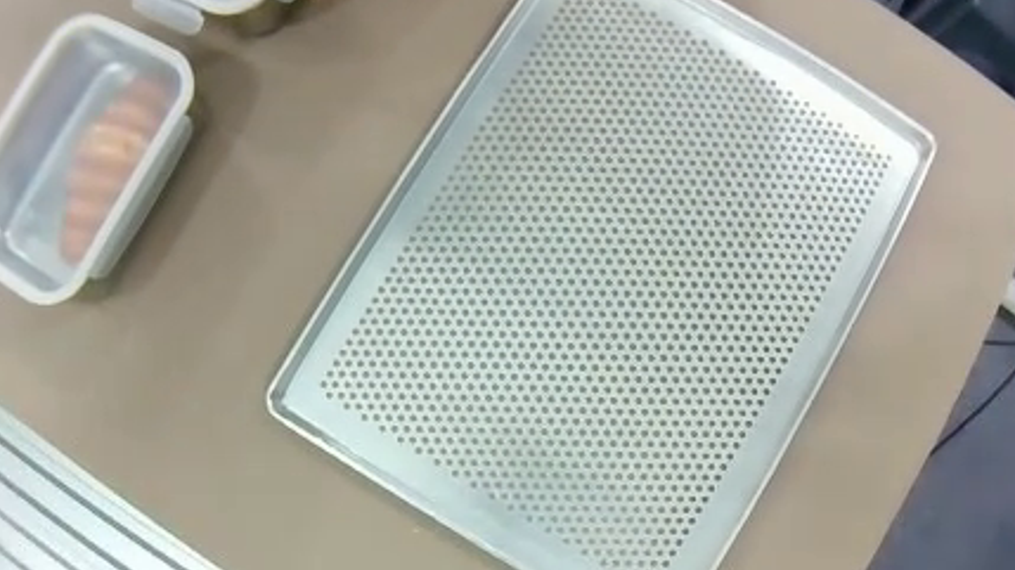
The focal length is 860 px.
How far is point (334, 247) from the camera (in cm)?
56.7
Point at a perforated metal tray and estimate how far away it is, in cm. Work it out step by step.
Pixel: (576, 337)
Edge pixels: (414, 158), (808, 401)
Size in the image = sqrt((808 - 414)^2 + (401 - 158)^2) = 463 px
True size: about 30.9 cm
Depth = focal length * true size / size in the image = 860 * 30.9 / 463 = 57.4 cm
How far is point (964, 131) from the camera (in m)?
0.546
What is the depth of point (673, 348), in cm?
54.6
